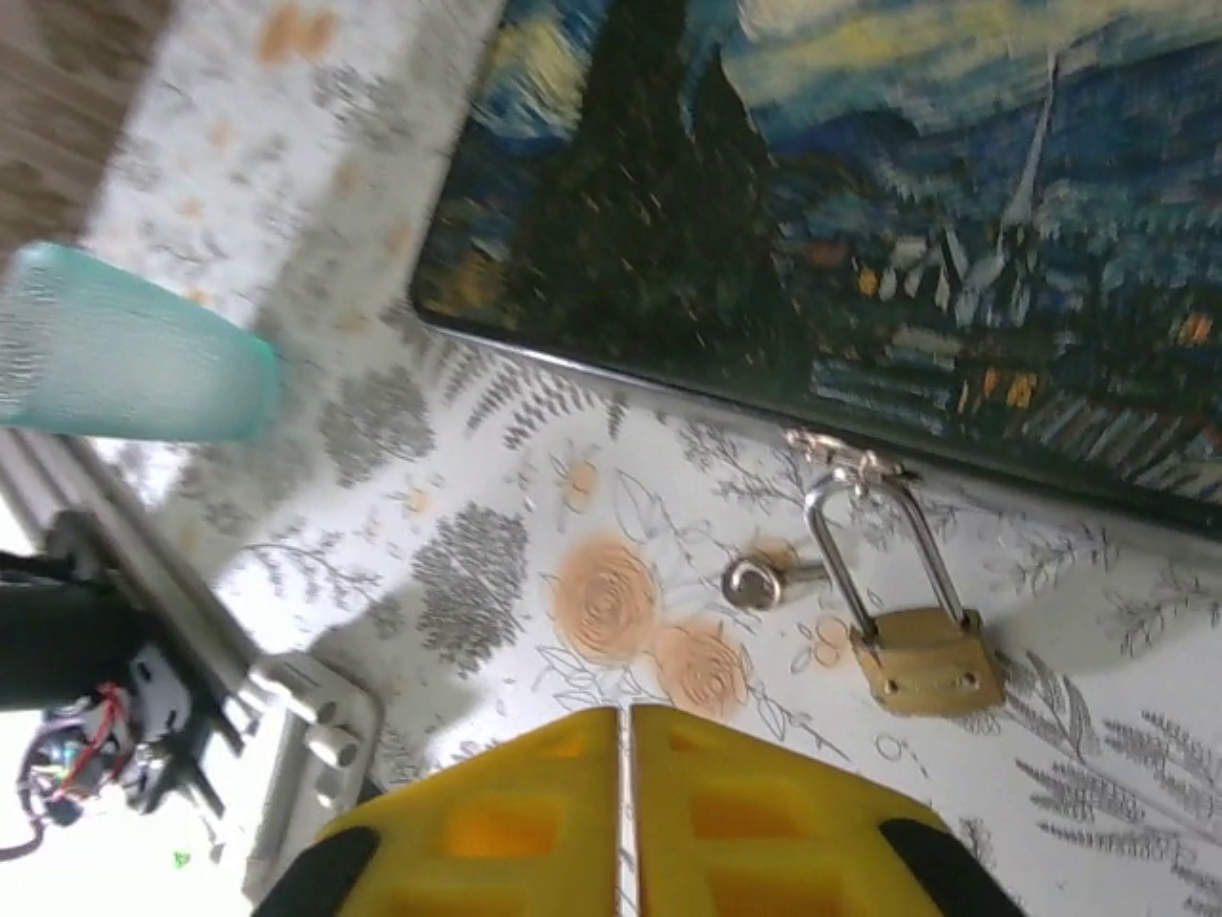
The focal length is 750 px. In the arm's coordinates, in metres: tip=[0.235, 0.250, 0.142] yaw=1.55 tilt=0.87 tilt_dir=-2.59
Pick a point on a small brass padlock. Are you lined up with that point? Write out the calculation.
Small brass padlock: pixel (927, 660)
Going straight down, the gripper lands at: (865, 695)
Error right in the picture ≈ 0.018 m
Error up in the picture ≈ 0.008 m
Picture right, in the arm's axes = (cos(yaw), sin(yaw)) = (cos(1.55), sin(1.55)) = (0.021, 1.000)
Picture up, in the arm's axes = (-sin(yaw), cos(yaw)) = (-1.000, 0.021)
Move = error right × picture right + error up × picture up = 0.018 × (0.021, 1.000) + 0.008 × (-1.000, 0.021) = (-0.008, 0.018) m
New position = tip + move = (0.235, 0.250) + (-0.008, 0.018) = (0.227, 0.268) m
Distance to move = √((-0.008)² + 0.018²) = 0.01970 m
Lined up (within 0.02 m)? 0.01970 < 0.02, so yes
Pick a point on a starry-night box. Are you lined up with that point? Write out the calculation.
Starry-night box: pixel (917, 211)
Going straight down, the gripper lands at: (865, 695)
Error right in the picture ≈ 0.036 m
Error up in the picture ≈ 0.084 m
Picture right, in the arm's axes = (cos(yaw), sin(yaw)) = (cos(1.55), sin(1.55)) = (0.021, 1.000)
Picture up, in the arm's axes = (-sin(yaw), cos(yaw)) = (-1.000, 0.021)
Move = error right × picture right + error up × picture up = 0.036 × (0.021, 1.000) + 0.084 × (-1.000, 0.021) = (-0.083, 0.038) m
New position = tip + move = (0.235, 0.250) + (-0.083, 0.038) = (0.152, 0.288) m
Distance to move = √((-0.083)² + 0.038²) = 0.091 m
Lined up (within 0.02 m)? 0.091 ≥ 0.02, so no
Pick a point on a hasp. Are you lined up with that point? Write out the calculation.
Hasp: pixel (841, 455)
Going straight down, the gripper lands at: (865, 695)
Error right in the picture ≈ 0.017 m (measured in the arm's xy plane; from this camera angle, the point appears left of the landing spot)
Error up in the picture ≈ 0.045 m
Picture right, in the arm's axes = (cos(yaw), sin(yaw)) = (cos(1.55), sin(1.55)) = (0.021, 1.000)
Picture up, in the arm's axes = (-sin(yaw), cos(yaw)) = (-1.000, 0.021)
Move = error right × picture right + error up × picture up = 0.017 × (0.021, 1.000) + 0.045 × (-1.000, 0.021) = (-0.045, 0.018) m
New position = tip + move = (0.235, 0.250) + (-0.045, 0.018) = (0.190, 0.268) m
Distance to move = √((-0.045)² + 0.018²) = 0.048 m
Lined up (within 0.02 m)? 0.048 ≥ 0.02, so no
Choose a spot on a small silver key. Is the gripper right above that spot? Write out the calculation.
Small silver key: pixel (764, 577)
Going straight down, the gripper lands at: (865, 695)
Error right in the picture ≈ -0.029 m
Error up in the picture ≈ 0.031 m
Picture right, in the arm's axes = (cos(yaw), sin(yaw)) = (cos(1.55), sin(1.55)) = (0.021, 1.000)
Picture up, in the arm's axes = (-sin(yaw), cos(yaw)) = (-1.000, 0.021)
Move = error right × picture right + error up × picture up = -0.029 × (0.021, 1.000) + 0.031 × (-1.000, 0.021) = (-0.032, -0.028) m
New position = tip + move = (0.235, 0.250) + (-0.032, -0.028) = (0.203, 0.222) m
Distance to move = √((-0.032)² + (-0.028)²) = 0.043 m
Lined up (within 0.02 m)? 0.043 ≥ 0.02, so no
